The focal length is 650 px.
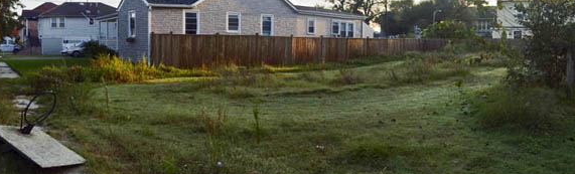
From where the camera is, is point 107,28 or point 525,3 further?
point 107,28

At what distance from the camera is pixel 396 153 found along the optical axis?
8.17 metres

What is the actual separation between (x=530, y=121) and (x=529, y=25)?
5513 millimetres

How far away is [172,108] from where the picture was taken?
1264 centimetres

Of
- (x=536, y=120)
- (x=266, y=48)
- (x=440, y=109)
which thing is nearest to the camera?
(x=536, y=120)

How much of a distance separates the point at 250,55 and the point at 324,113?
1619 cm

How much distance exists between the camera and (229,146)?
8.15m

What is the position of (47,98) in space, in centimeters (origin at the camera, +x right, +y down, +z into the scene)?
(-542, 25, 1467)

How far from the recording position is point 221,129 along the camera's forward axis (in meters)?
9.46

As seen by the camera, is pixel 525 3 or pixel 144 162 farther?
pixel 525 3

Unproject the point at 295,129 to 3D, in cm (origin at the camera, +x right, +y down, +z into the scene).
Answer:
(12, 65, 999)

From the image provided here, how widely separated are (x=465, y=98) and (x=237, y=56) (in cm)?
1502

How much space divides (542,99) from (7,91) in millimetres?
12457

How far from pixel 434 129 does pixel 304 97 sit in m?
5.36

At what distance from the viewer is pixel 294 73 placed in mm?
23059

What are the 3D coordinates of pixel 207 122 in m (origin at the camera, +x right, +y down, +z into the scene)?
(-1.16, 0.51, 9.45)

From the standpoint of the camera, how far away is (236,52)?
2755cm

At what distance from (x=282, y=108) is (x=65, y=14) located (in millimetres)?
51949

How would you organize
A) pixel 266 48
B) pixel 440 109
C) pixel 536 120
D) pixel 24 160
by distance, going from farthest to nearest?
pixel 266 48 → pixel 440 109 → pixel 536 120 → pixel 24 160

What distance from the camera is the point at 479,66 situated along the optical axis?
2644 centimetres

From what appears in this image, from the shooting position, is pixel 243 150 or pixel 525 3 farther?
pixel 525 3

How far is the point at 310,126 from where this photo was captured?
1034 cm

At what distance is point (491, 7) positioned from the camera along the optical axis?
14835 mm
